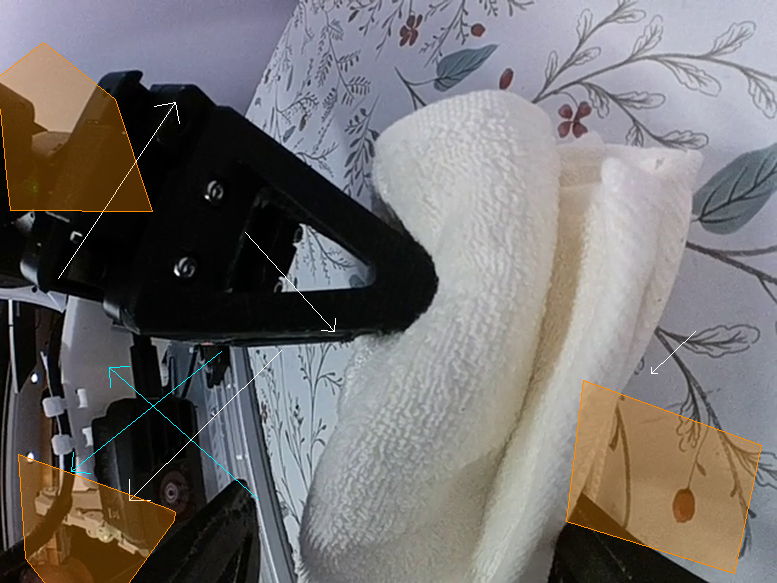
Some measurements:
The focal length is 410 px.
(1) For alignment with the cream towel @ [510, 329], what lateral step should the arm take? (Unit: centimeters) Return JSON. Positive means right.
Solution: {"right_cm": 2.2}
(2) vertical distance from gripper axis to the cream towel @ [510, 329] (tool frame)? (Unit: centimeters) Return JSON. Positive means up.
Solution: {"up_cm": 4.7}
